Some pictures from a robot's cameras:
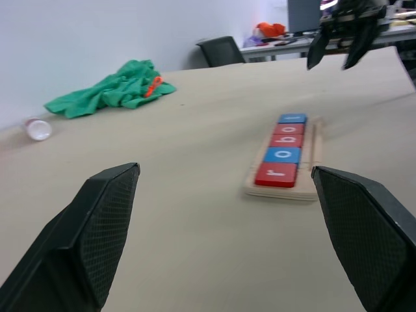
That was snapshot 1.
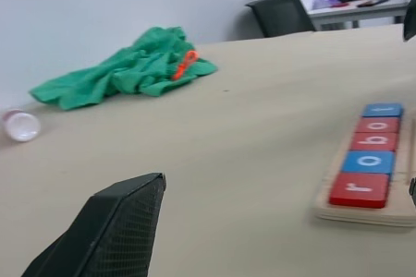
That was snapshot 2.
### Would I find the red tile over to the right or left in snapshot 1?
right

